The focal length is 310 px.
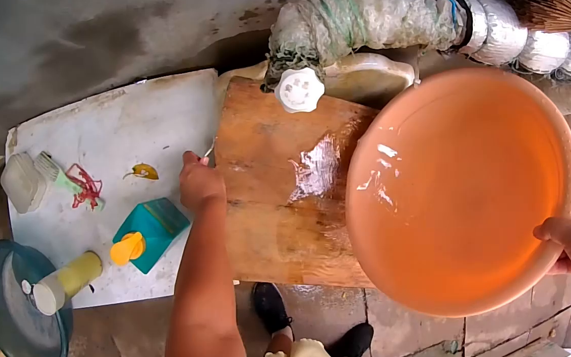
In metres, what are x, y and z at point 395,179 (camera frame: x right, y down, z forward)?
(0.191, 0.000, 0.522)

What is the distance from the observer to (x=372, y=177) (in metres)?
0.531

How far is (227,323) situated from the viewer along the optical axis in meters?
0.285

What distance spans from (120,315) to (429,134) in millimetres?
1144

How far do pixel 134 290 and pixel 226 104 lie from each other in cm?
42.9

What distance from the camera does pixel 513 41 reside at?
0.891ft

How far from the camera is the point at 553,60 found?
0.908 ft

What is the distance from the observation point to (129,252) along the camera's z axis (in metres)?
0.344

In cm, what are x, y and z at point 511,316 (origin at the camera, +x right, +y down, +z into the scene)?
(115.3, 69.9, 118.5)

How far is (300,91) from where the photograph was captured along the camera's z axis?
283 mm

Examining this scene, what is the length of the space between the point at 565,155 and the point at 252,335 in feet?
3.484

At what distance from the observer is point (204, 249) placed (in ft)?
1.161

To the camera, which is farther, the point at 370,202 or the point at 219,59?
the point at 219,59

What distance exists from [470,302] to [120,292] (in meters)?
0.666

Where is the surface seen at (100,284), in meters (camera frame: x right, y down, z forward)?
(-0.432, 0.207, 0.588)

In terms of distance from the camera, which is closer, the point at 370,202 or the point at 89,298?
the point at 370,202

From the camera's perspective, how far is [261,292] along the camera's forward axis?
1.014 metres

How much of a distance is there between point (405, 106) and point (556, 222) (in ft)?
1.072

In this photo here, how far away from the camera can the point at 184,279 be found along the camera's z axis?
31.8 centimetres

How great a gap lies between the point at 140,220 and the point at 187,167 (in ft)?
0.375
